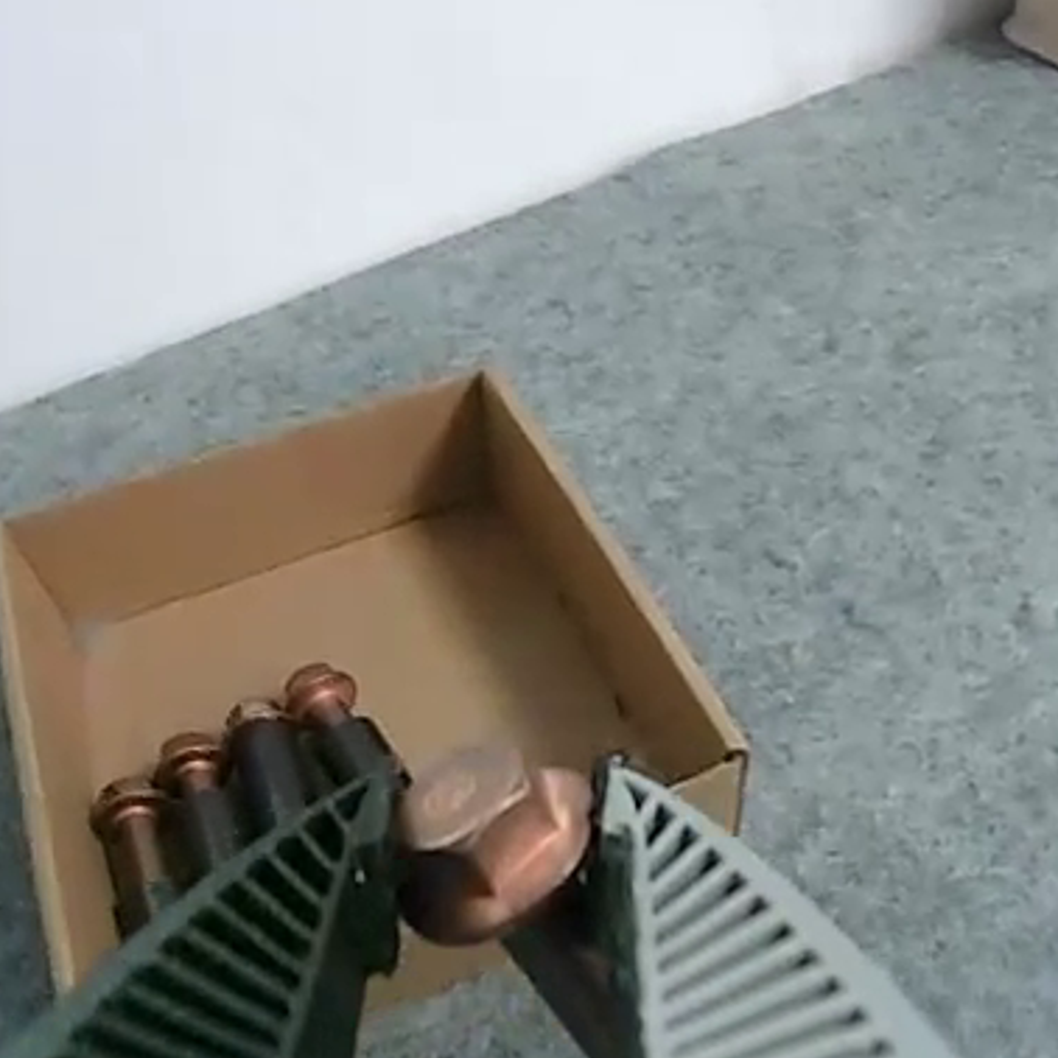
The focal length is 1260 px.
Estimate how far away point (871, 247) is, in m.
0.482
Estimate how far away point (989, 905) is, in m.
0.303
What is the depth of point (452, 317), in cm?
47.8
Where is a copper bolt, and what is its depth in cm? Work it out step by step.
Position in the image: (496, 843)
Opposite edges: (496, 743), (496, 939)
Size in pixels = 939 - 743 = 196 px
True size ≈ 2.0 cm
Depth = focal length × true size / size in pixels = 1260 × 2.0 / 196 = 12.9 cm
